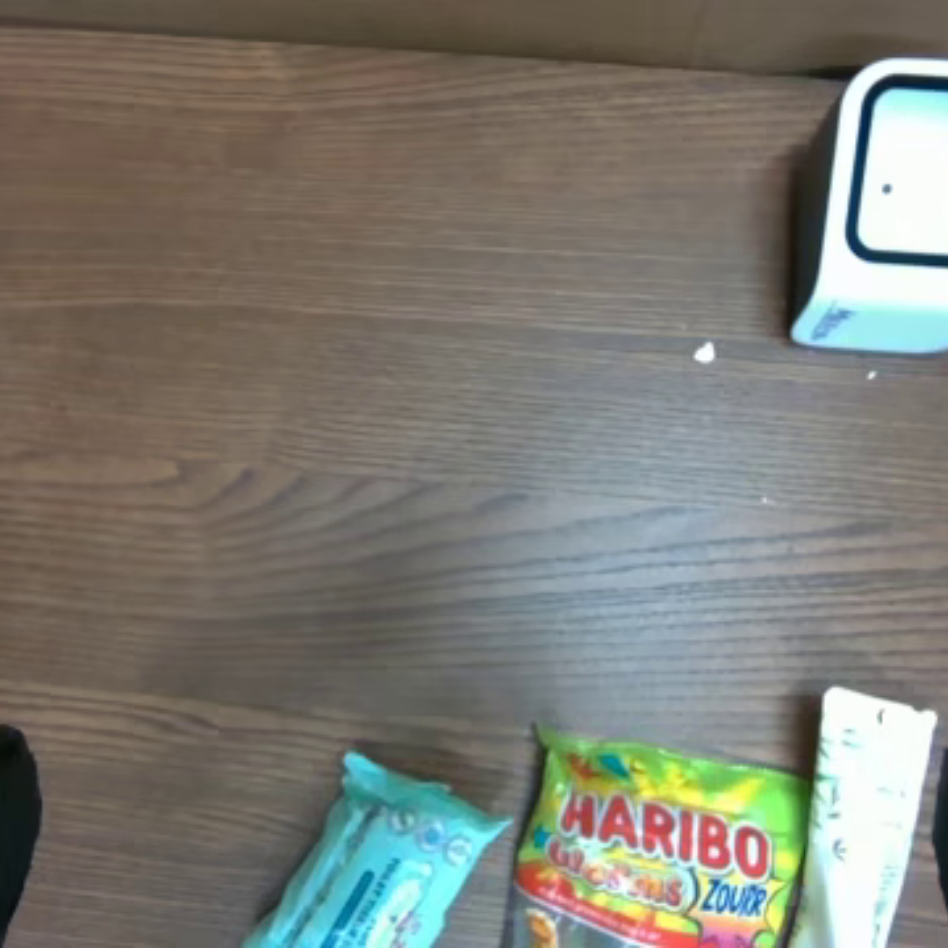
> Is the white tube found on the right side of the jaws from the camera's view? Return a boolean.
True
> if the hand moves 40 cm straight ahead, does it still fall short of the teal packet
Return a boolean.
False
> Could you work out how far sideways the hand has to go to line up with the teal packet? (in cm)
4.3 cm left
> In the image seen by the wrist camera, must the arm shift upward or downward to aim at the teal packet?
Down
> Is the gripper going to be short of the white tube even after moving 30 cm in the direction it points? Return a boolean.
False
